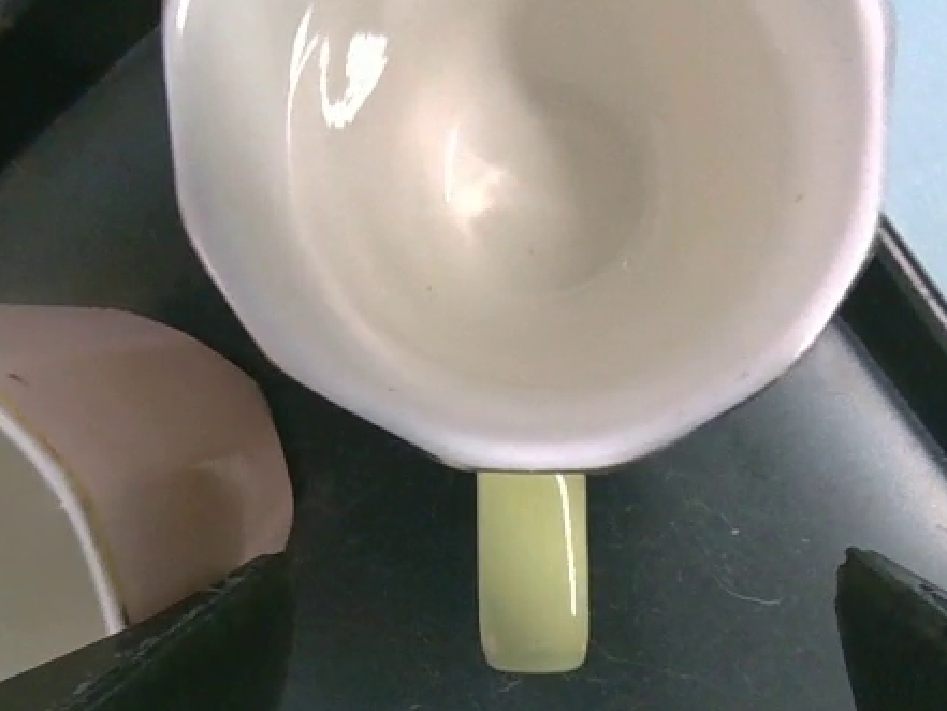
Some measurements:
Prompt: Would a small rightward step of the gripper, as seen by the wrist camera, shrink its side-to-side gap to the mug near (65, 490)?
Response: no

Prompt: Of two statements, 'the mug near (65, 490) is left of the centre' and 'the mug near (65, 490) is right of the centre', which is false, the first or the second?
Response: the second

